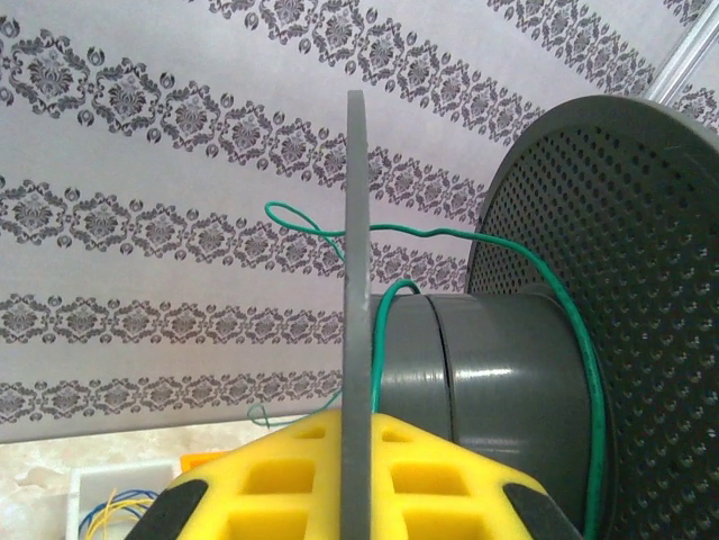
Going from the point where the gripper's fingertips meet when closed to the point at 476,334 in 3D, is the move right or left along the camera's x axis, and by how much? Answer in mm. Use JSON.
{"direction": "right", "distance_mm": 35}

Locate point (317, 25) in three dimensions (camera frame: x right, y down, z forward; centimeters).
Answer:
(-3.6, -25.5, 45.1)

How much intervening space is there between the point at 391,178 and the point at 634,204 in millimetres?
520

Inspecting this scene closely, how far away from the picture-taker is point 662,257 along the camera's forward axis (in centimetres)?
9.7

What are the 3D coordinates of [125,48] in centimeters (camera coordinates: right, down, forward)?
(-20.1, -19.9, 38.7)

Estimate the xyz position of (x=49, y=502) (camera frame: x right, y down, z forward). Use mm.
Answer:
(-368, 278, 532)

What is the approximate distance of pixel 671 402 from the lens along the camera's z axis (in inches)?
3.76

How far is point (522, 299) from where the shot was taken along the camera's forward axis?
14.3cm

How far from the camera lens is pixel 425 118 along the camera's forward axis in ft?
1.90

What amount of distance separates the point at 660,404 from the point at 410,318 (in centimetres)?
6.3

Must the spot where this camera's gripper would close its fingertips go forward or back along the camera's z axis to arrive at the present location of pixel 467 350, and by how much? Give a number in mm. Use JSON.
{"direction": "forward", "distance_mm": 29}

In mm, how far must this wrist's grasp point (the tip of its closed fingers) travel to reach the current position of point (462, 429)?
32

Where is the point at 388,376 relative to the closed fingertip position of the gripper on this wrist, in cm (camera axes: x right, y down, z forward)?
(0.8, -0.8, 2.0)

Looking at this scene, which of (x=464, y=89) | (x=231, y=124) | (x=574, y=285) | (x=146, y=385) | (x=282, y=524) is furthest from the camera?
(x=146, y=385)

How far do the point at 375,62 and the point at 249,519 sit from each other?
52.3 centimetres

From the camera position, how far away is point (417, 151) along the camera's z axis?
605mm

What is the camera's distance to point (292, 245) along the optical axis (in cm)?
60.2

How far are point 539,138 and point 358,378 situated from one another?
0.397 feet

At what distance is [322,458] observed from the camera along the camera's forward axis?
0.07 metres

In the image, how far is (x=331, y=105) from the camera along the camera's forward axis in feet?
1.67

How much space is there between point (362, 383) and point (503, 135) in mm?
679

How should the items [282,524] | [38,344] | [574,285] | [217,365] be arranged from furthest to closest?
[217,365], [38,344], [574,285], [282,524]

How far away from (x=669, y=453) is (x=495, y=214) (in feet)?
0.37

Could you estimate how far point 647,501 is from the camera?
0.328 ft

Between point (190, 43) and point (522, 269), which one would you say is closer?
point (522, 269)

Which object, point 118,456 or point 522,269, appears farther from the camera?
point 118,456

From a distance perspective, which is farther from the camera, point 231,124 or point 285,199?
point 285,199
